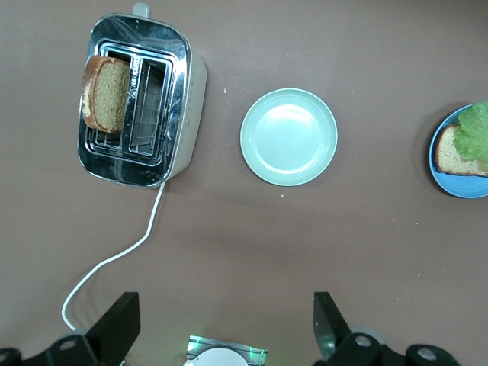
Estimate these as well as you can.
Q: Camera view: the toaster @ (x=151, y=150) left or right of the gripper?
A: left
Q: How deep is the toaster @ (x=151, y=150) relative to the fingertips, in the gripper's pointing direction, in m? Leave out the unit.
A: 0.311
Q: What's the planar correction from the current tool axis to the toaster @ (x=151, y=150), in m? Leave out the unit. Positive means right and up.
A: -0.140, 0.092
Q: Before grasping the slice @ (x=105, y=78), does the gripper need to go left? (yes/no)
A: yes
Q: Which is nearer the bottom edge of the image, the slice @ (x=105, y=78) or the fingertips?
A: the fingertips
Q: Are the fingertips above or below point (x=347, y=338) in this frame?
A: above
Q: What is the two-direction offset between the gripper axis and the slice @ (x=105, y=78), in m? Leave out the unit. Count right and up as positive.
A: -0.184, 0.189
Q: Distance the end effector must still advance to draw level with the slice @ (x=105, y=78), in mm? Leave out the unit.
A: 256
